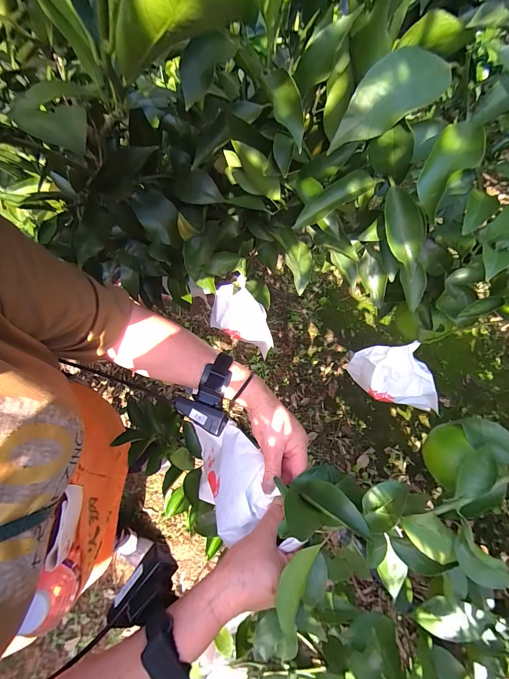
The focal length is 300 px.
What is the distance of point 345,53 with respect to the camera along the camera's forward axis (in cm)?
27.2

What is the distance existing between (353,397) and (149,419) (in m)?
0.880

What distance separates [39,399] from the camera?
0.851 ft

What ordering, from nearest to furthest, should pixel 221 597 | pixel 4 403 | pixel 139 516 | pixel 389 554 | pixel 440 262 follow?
pixel 4 403 < pixel 221 597 < pixel 440 262 < pixel 389 554 < pixel 139 516

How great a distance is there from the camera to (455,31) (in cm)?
27.3

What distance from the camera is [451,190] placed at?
305 mm

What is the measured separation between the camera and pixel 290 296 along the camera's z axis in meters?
1.442

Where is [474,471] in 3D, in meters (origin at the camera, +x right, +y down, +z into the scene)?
(0.198, 0.119, 0.271)

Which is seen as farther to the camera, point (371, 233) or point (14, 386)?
point (371, 233)

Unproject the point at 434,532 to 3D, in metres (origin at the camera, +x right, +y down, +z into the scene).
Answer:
(0.155, 0.166, 0.259)

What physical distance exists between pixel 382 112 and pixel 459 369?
133.3cm

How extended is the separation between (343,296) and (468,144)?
4.009 feet

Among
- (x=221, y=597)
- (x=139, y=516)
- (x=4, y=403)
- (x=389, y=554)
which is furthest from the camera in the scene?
(x=139, y=516)

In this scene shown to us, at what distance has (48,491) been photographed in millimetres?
271

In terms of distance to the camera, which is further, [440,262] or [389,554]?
[389,554]

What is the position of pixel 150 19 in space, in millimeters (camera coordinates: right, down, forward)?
(-43, -134, 126)

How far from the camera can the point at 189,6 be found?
11.7 centimetres

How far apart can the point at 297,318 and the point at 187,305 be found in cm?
93.3

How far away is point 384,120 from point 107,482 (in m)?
0.593

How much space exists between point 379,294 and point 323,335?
99.8cm

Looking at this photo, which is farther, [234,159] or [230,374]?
[230,374]

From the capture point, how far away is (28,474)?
0.827 ft

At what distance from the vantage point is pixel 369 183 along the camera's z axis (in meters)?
0.274
